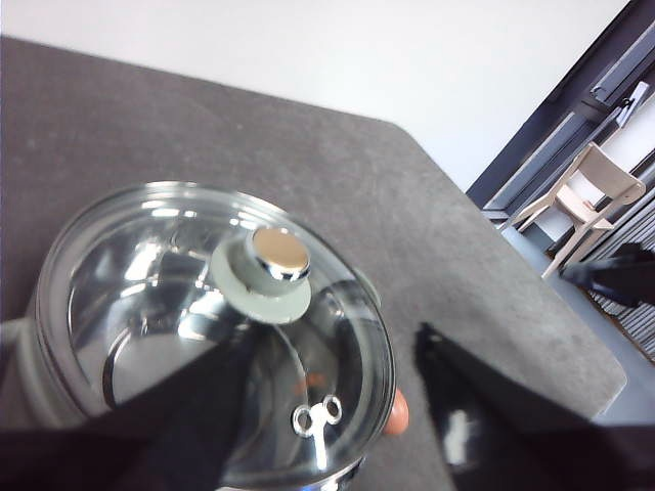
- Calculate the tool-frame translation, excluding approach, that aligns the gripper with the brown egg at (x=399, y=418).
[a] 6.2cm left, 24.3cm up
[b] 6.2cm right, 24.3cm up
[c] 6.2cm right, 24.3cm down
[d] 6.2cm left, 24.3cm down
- [c] 6.2cm right, 24.3cm down
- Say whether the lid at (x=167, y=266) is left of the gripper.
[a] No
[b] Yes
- [b] Yes
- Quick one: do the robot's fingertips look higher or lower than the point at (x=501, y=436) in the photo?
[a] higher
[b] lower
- [a] higher
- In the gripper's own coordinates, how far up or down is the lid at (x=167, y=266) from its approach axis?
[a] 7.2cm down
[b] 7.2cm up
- [a] 7.2cm down
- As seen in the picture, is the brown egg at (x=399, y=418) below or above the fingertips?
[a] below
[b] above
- [a] below
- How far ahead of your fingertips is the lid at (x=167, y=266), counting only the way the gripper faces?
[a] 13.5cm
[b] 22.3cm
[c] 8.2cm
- [b] 22.3cm
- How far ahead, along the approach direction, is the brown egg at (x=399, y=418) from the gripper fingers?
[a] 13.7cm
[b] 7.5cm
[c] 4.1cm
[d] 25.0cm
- [d] 25.0cm
